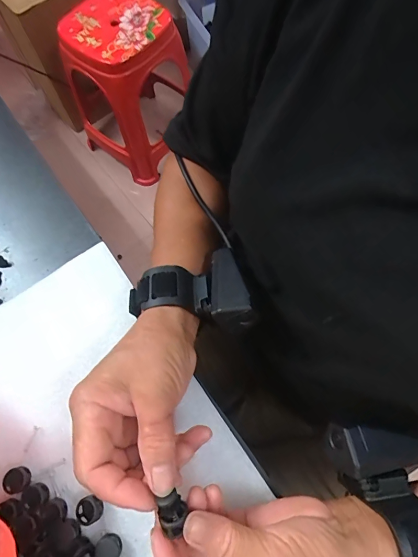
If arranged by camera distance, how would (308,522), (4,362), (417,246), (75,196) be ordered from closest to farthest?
(417,246)
(308,522)
(4,362)
(75,196)

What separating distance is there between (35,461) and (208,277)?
0.633ft

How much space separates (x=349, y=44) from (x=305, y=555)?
10.45 inches

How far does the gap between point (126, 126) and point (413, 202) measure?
107.7 centimetres

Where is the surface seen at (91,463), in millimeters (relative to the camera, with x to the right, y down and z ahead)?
(-66, 104, 196)

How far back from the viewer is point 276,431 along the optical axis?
16.17 inches

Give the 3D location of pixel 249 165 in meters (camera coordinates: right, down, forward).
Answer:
(0.028, -0.077, 0.235)

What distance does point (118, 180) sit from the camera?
4.324 feet

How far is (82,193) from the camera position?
128.4 cm

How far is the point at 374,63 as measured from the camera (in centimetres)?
16.5

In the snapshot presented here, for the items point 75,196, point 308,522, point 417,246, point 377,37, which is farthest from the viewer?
point 75,196

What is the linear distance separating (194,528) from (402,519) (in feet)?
0.41

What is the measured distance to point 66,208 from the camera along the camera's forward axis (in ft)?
1.15

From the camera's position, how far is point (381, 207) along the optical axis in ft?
0.61

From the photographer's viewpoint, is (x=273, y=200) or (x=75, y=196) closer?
(x=273, y=200)

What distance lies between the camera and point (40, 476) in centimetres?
26.2

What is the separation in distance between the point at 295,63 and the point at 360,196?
8.3 centimetres

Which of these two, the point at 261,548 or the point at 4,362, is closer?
the point at 261,548

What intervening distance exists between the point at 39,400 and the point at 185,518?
0.500 feet

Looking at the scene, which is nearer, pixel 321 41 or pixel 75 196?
pixel 321 41

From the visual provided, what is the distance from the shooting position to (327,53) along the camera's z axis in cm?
17.6

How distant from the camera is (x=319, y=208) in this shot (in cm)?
20.7

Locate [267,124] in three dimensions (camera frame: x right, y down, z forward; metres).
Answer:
(0.036, -0.096, 0.214)
